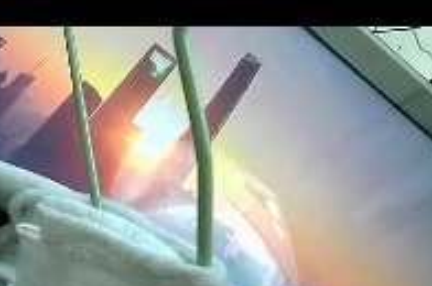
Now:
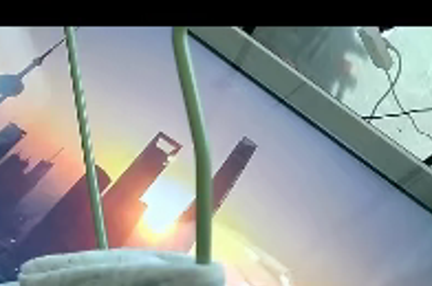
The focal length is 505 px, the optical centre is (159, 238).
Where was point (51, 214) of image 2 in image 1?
[35, 135]
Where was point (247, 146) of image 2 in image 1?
[251, 63]
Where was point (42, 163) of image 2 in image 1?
[22, 77]
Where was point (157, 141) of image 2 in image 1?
[151, 55]
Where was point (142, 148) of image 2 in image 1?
[135, 62]
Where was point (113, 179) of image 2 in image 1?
[103, 97]
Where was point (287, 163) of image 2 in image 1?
[290, 83]
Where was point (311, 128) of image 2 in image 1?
[317, 43]
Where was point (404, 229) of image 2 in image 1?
[405, 157]
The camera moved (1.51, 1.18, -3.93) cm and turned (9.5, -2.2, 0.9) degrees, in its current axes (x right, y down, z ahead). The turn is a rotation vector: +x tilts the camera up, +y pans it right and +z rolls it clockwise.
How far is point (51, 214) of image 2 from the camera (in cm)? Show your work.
Same point in image 1: (35, 135)
Lens distortion: small
Corrected for the turn = (35, 135) rotated by (-9.5, 2.2, -0.9) degrees = (57, 222)
Shift in y = 222 − 214 = 8 px, too small to triangulate
Depth ≈ 64.0 cm
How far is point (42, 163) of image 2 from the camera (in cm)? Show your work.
Same point in image 1: (22, 77)
Lens distortion: small
Corrected for the turn = (22, 77) rotated by (-9.5, 2.2, -0.9) degrees = (46, 168)
Shift in y = 168 − 163 = 5 px, too small to triangulate
Depth ≈ 66.6 cm
